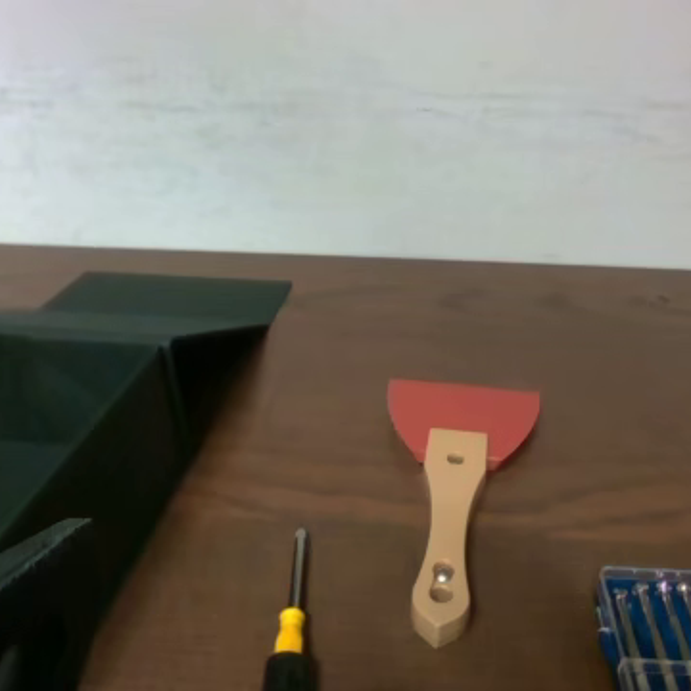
Which way, and how far, should the hand shift sideways to be centered on the red blade at (463, 409)? Measure in millimetres. Right: 40mm
Using the camera on my hand, how far up or down is the blue drill-bit case at (655, 624) from where I point? Measure in millimetres. Down: 138mm
For a student exercise: find the displacement, in the gripper frame, from the fingertips to the yellow-and-black screwdriver at (290, 624). Measure in millimetres. Left: 43mm, down: 138mm, forward: 110mm
